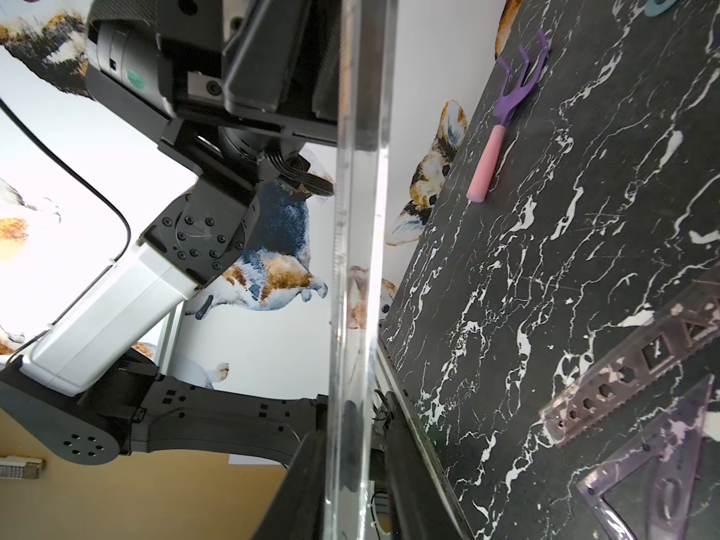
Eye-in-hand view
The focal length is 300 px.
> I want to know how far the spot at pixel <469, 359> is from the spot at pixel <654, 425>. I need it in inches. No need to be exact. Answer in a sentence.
A string stretched from the spot at pixel <469, 359> to the spot at pixel <654, 425> would measure 7 in.
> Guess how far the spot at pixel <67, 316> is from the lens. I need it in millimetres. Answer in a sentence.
Relative to the camera, the spot at pixel <67, 316> sits at a depth of 267 mm.
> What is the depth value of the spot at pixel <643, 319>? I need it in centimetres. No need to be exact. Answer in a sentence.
Seen from the camera, the spot at pixel <643, 319> lies at a depth of 22 cm.
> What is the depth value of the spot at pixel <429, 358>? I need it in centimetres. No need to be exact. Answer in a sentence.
In camera coordinates, the spot at pixel <429, 358> has a depth of 46 cm.
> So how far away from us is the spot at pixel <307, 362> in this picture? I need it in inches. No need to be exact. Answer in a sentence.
Looking through the camera, the spot at pixel <307, 362> is about 29 in away.
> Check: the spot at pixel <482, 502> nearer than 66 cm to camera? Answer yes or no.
Yes
